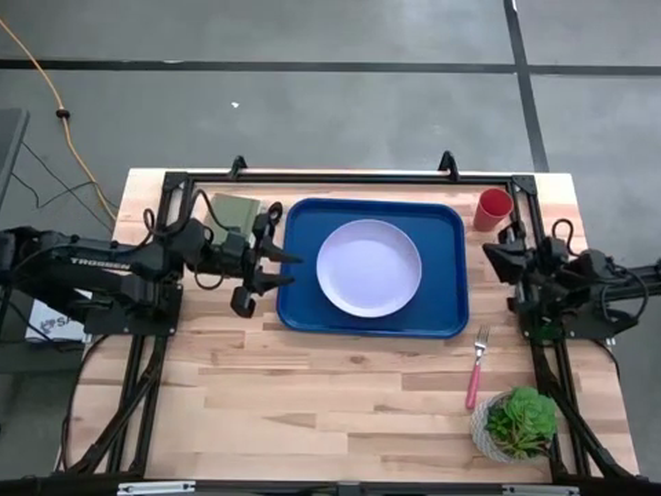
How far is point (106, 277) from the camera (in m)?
0.855
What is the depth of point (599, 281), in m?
0.763
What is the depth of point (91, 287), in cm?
82.4
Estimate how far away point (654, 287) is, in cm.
84.6
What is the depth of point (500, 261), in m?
0.782
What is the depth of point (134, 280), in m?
0.901
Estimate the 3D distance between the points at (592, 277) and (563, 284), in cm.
6.1
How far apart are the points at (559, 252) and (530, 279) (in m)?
0.072
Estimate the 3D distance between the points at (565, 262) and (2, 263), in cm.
91.7
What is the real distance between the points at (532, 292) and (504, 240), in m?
0.162
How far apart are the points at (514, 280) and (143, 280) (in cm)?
73.2
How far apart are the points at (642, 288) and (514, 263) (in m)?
0.296
